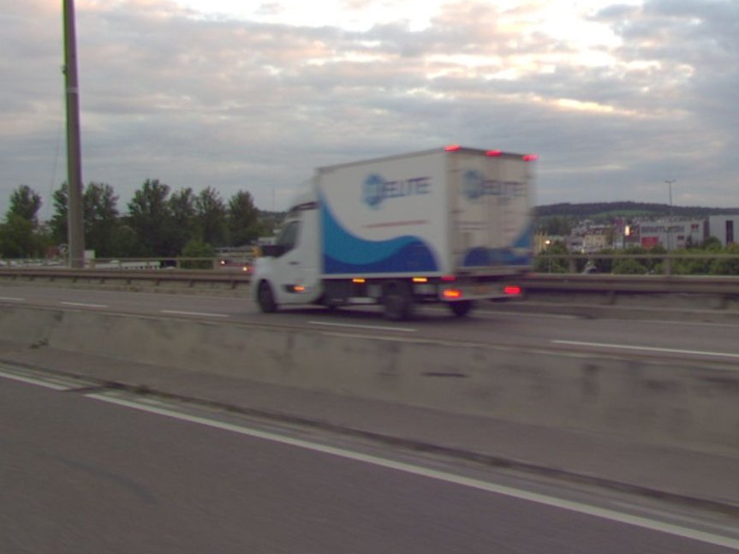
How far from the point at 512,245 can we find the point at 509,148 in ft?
5.07

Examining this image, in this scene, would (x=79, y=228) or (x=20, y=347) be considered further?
(x=79, y=228)

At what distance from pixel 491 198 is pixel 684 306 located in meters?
4.65

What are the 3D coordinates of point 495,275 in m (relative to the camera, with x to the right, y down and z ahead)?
(2.09, -0.02, 13.97)

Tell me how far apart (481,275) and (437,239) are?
4.06 feet

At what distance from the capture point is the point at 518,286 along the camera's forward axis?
14.5 m

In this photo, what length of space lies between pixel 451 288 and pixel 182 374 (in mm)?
5928

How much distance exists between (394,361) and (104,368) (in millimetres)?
5082

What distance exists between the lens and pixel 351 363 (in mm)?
8246

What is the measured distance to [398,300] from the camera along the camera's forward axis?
16133 mm

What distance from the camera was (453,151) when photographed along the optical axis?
14653mm

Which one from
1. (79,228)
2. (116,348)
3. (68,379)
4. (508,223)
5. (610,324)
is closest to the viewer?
(68,379)

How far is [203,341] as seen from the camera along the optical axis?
10.4 metres

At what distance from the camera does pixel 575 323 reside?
50.1 ft

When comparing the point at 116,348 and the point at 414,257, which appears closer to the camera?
the point at 116,348

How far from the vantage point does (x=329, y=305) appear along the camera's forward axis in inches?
702

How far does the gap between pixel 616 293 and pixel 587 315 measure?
2.59 feet

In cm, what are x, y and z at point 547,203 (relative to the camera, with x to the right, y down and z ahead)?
(302, -121, 1420)

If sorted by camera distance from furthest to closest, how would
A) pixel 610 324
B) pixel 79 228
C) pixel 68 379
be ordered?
pixel 79 228 → pixel 610 324 → pixel 68 379

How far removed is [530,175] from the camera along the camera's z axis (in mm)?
13950

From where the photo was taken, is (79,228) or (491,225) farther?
(79,228)

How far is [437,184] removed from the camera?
1508 cm

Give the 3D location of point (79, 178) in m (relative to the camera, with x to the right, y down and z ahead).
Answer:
(-16.28, -5.53, 52.06)
